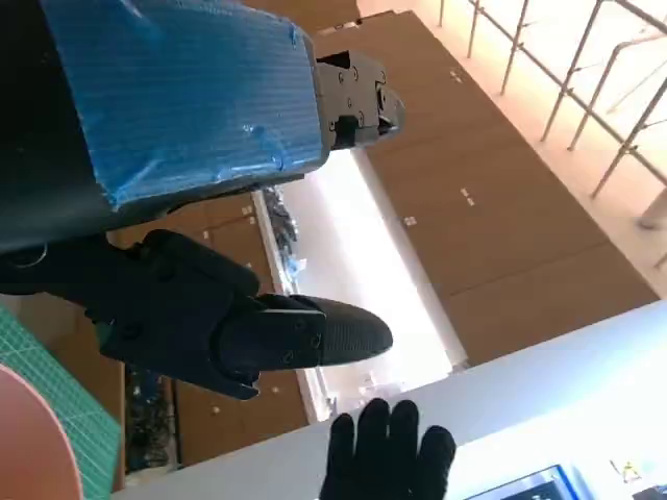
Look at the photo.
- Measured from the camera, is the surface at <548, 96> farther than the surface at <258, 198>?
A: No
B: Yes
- B
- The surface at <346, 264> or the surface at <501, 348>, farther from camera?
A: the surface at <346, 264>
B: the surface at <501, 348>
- A
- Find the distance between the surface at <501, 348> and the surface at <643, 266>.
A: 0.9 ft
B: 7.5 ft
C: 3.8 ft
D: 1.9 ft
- C
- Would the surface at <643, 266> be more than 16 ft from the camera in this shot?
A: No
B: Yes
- A
